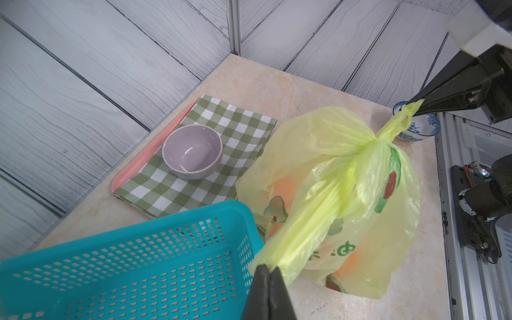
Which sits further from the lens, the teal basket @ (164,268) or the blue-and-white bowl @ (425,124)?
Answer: The blue-and-white bowl
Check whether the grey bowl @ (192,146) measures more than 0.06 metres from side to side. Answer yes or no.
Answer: Yes
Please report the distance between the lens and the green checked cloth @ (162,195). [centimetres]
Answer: 35.3 centimetres
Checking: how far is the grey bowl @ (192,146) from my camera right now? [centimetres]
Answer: 39.1 centimetres
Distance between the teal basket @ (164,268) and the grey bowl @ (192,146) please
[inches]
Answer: 8.8 inches
